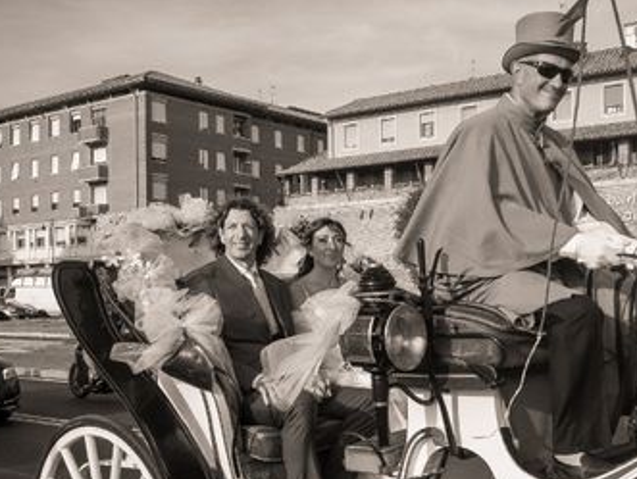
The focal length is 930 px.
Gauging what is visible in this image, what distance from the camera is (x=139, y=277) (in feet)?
14.1

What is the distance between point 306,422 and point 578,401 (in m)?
1.33

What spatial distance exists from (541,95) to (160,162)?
58.8 metres

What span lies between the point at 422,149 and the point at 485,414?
4459 cm

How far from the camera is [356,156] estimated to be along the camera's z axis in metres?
49.9

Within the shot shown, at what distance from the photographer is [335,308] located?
365 centimetres

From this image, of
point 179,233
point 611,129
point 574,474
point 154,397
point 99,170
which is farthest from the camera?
point 99,170

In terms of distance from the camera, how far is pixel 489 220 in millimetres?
3181

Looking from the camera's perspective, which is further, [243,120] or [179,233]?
[243,120]

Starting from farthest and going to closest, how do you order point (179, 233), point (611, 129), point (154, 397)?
point (611, 129) > point (179, 233) > point (154, 397)

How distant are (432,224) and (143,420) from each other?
145cm

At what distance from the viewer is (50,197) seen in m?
65.7

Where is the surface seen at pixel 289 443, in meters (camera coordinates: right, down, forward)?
(-0.12, 0.87, 3.92)

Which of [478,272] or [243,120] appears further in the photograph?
[243,120]

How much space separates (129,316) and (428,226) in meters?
1.70

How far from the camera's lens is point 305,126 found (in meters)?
73.4

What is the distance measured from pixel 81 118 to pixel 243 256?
203ft

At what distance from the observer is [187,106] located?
63309 millimetres

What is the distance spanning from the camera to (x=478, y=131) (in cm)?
332

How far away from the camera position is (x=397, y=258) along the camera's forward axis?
141 inches

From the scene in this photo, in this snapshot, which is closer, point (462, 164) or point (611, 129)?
point (462, 164)

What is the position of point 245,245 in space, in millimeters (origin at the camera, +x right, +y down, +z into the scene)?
(-363, 33, 4774)

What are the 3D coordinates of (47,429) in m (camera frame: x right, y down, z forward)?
(-3.12, 2.22, 11.06)
